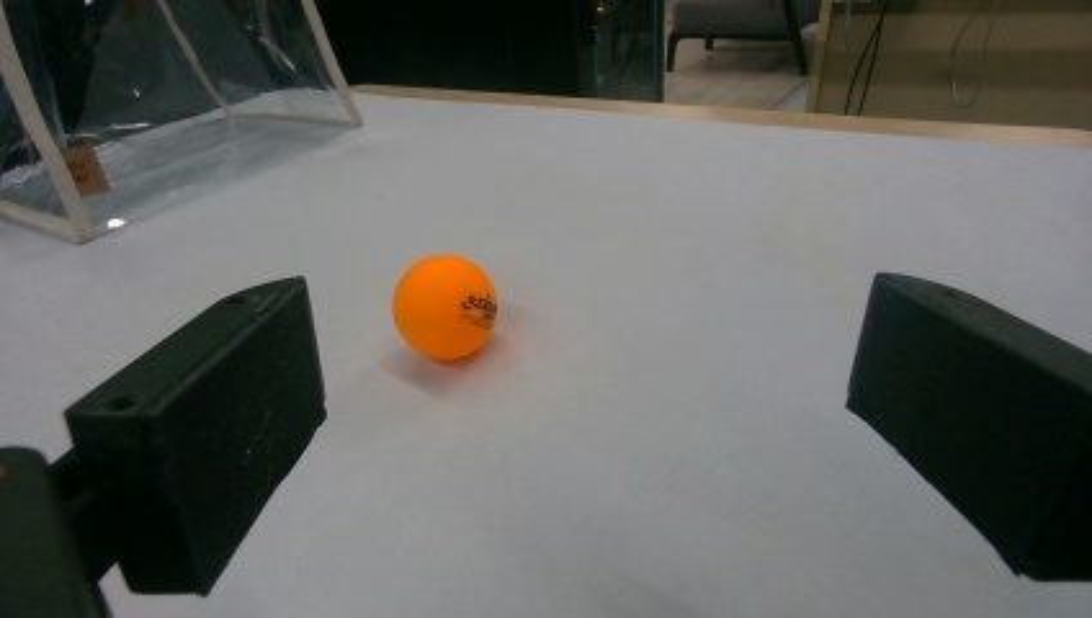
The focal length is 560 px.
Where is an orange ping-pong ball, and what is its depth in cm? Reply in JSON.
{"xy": [444, 292], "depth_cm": 20.2}
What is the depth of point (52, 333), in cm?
27.6
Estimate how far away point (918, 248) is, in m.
0.246
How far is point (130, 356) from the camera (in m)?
0.251
